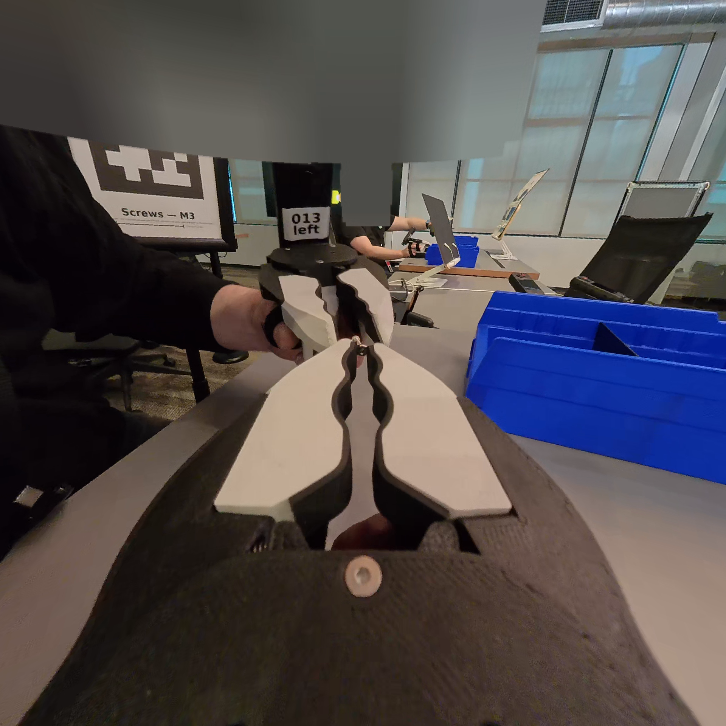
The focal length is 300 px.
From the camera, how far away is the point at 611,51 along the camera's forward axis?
355.9 cm

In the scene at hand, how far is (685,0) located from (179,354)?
5422 mm

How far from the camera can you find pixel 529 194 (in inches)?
169.29

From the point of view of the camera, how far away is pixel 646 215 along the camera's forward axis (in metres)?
1.344

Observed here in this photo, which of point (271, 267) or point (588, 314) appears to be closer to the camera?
point (271, 267)

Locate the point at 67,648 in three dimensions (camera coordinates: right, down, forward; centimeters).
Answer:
(-14.1, 13.6, 14.6)

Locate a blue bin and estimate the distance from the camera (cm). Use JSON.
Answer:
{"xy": [589, 393], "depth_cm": 25.4}

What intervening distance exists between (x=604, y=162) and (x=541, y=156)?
77.0 cm

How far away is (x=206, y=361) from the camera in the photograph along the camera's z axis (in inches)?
83.46

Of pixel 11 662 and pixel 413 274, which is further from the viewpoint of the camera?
pixel 413 274

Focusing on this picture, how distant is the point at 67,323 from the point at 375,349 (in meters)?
0.377

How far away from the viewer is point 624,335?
396 mm

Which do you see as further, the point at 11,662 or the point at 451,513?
the point at 11,662

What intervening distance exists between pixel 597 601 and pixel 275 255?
25.8cm

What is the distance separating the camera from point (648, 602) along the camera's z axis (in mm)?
172

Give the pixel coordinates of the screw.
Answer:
(358, 345)

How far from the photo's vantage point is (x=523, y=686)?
0.040m

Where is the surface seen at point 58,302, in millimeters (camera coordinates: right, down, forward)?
(-303, -60, 303)

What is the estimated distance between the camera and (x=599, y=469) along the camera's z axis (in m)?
0.264
